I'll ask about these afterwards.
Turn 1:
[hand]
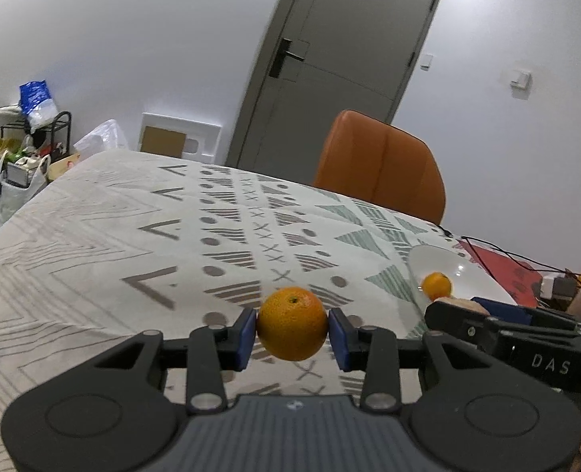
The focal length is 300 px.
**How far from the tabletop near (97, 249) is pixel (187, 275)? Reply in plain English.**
approx 3 inches

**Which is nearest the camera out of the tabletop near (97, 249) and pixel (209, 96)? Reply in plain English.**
That would be the tabletop near (97, 249).

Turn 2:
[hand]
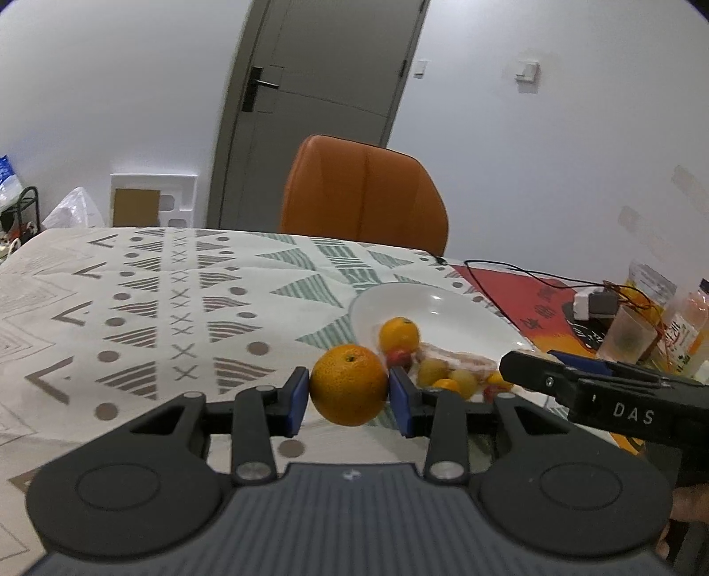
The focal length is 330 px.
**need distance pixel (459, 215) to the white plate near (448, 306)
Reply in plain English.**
It comes to 38 inches.

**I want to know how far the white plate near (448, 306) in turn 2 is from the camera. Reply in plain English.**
I'd say 15 inches.

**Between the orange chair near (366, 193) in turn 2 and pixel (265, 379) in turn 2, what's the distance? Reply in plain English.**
The distance is about 26 inches.

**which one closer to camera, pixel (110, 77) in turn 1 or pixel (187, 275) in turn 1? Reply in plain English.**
It's pixel (187, 275) in turn 1.

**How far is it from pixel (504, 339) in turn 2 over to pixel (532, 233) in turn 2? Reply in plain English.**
Close to 30 inches.

